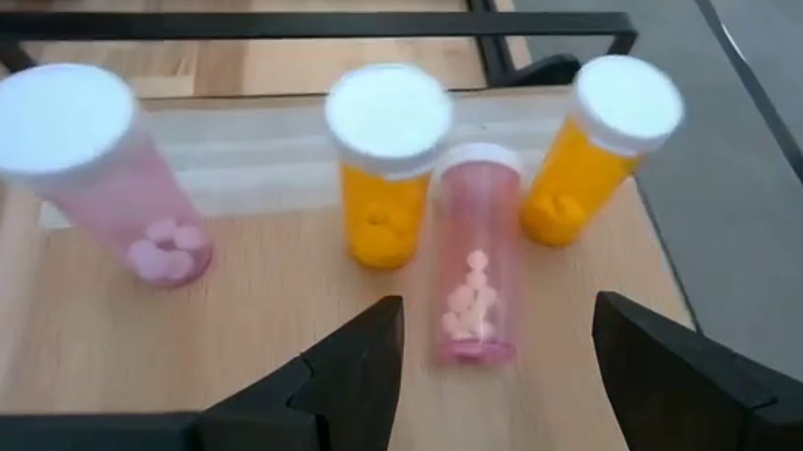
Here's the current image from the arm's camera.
**Question:** Which way should a wrist camera swing, right or left, to re-center its view from the white cap at [386, 99] to the pink medicine bottle at [61, 139]?
**Answer:** Left

**Question:** To put a marker next to the pink medicine bottle at [61, 139] on the side farthest from the white cap at [386, 99], should it go on the left or right of the pink medicine bottle at [61, 139] in the photo?
**Answer:** Left

